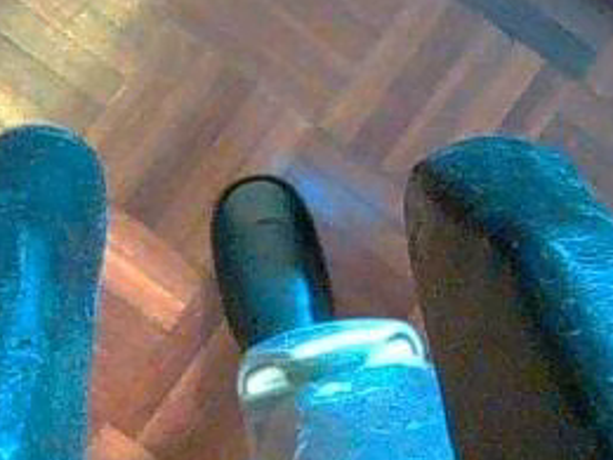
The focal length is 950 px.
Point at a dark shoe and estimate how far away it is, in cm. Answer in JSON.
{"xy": [267, 255], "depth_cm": 62.5}
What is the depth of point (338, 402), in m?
0.248
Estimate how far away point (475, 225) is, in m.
0.082
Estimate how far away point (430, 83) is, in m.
0.656
